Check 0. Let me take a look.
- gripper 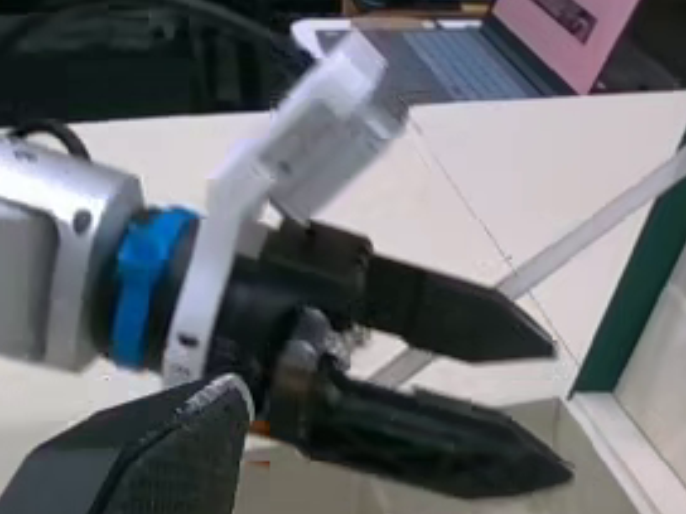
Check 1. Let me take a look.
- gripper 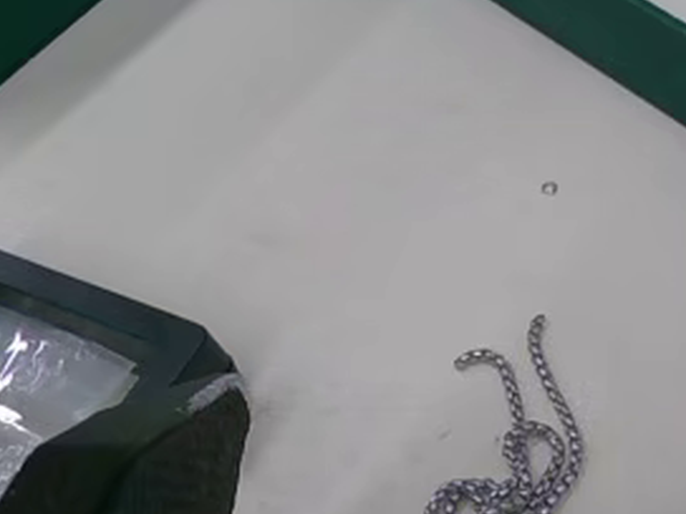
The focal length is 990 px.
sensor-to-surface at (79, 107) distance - 254 millimeters
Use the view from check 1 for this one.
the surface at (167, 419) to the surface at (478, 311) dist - 110 millimeters
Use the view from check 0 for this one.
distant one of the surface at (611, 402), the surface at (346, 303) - the surface at (611, 402)
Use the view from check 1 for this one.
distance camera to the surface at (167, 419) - 84 millimeters
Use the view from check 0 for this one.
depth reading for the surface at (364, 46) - 257 millimeters
